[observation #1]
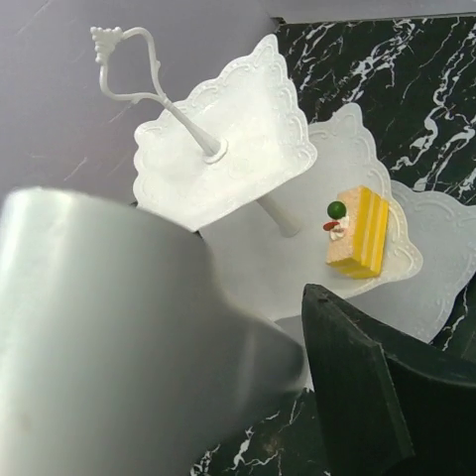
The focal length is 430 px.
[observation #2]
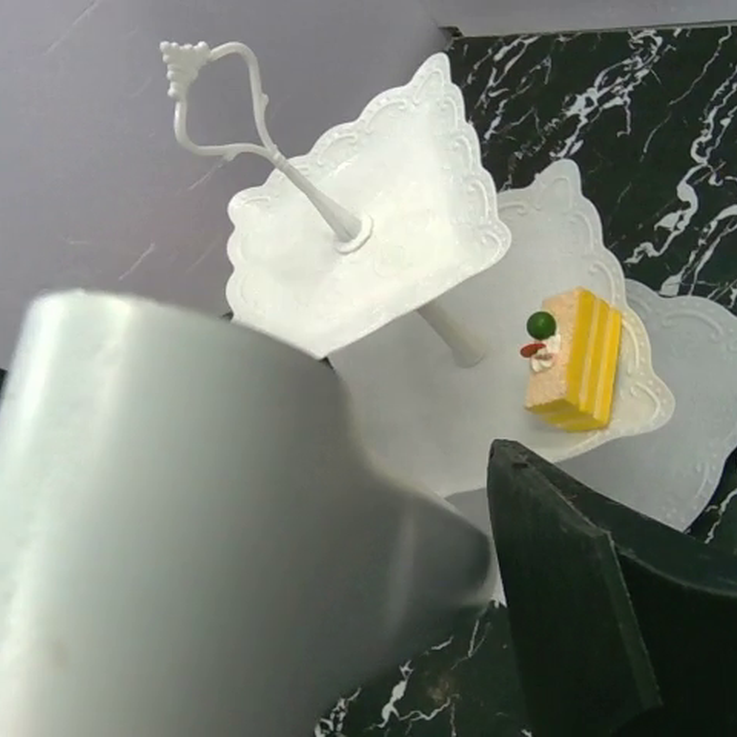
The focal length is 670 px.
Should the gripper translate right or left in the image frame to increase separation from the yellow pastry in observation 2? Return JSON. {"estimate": "left"}
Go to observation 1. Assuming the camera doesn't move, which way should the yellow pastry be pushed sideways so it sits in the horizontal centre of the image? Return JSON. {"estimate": "left"}
